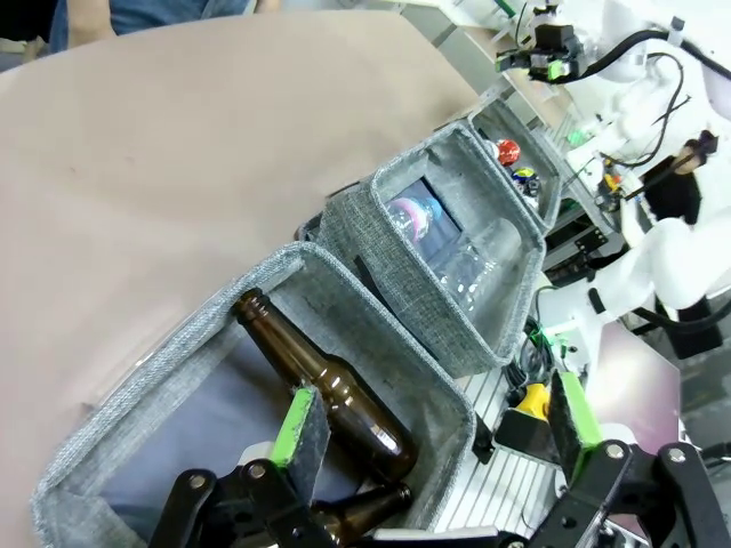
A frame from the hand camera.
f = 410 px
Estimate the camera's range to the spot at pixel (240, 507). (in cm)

I'd estimate 8.9 centimeters.

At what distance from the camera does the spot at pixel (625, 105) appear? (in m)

Close to 1.428 meters.

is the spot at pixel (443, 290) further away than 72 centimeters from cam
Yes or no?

no

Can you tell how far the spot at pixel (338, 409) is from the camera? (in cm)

That's 29.4 centimeters.

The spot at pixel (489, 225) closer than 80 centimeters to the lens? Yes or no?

yes

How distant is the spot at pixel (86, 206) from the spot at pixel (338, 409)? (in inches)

It's about 10.7 inches.

